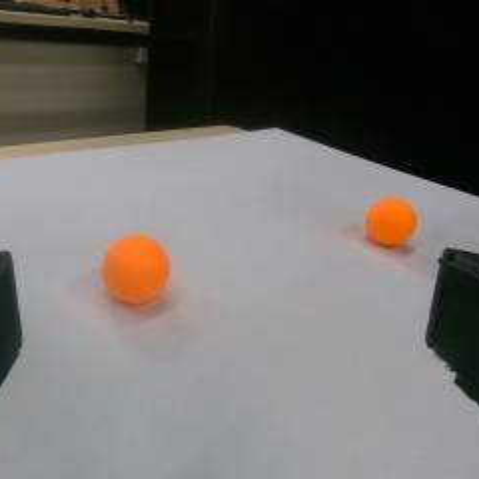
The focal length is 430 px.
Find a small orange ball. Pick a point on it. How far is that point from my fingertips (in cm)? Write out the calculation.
Where the fingertips would meet: pixel (216, 268), depth: about 11.4 cm
Small orange ball: pixel (390, 218), depth: about 35.4 cm
Ahead = object depth - fingertip depth = 35.4 - 11.4 = 24.0 cm
Right of the fingertips: about 16.3 cm
Down from the fingertips: about -2.5 cm
Distance = sqrt(ahead^2 + right^2 + down^2) = sqrt(24.0^2 + 16.3^2 + (-2.5)^2) = 29.1 cm
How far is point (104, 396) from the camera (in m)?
0.20
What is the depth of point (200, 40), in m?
1.31
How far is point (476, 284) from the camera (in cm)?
7.3
